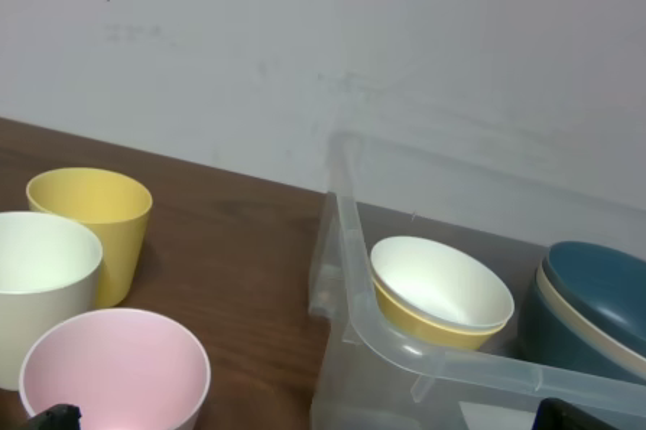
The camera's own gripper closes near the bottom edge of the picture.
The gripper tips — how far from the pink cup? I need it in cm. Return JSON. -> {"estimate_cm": 17.0}
